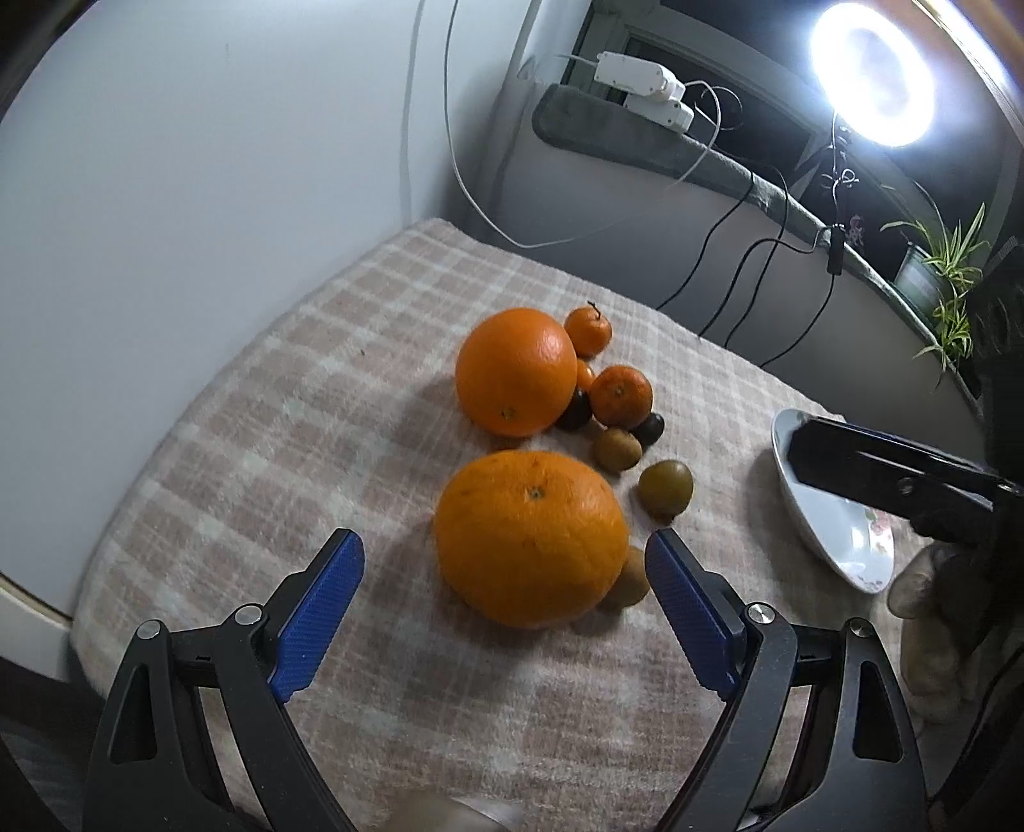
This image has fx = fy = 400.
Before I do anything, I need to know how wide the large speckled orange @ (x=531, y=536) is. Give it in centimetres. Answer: Roughly 6.7 cm.
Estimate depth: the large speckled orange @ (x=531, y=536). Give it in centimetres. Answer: Roughly 11.8 cm.
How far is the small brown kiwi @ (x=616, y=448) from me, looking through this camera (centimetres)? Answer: Roughly 21.0 cm.
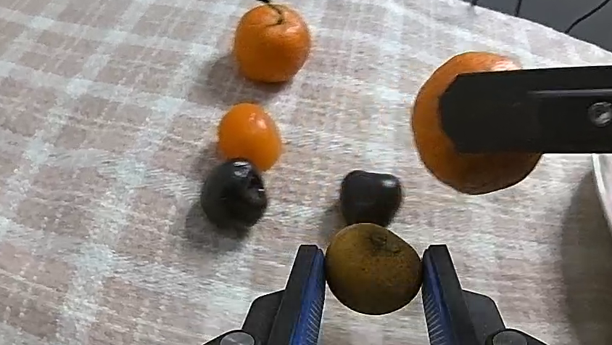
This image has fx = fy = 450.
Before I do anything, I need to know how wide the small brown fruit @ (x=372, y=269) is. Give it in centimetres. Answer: Roughly 2.5 cm.
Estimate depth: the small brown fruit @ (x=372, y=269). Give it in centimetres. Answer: Roughly 11.0 cm.
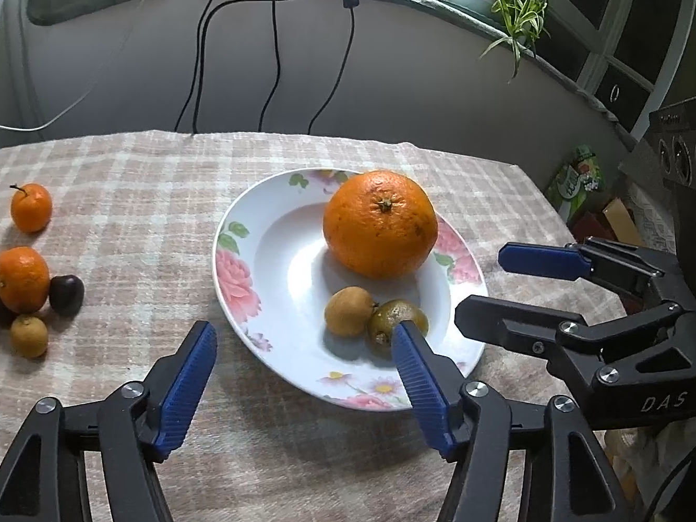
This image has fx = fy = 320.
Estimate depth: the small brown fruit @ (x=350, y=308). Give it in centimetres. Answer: Roughly 16.6 cm.
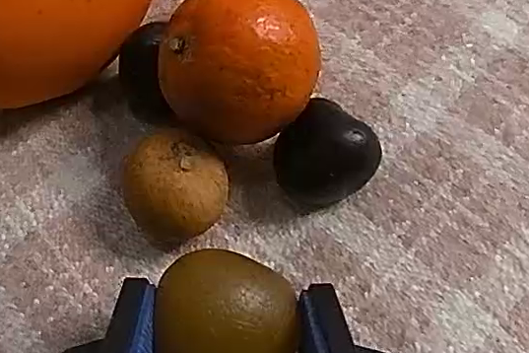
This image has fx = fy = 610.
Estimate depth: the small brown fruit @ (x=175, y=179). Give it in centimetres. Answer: Roughly 14.4 cm.
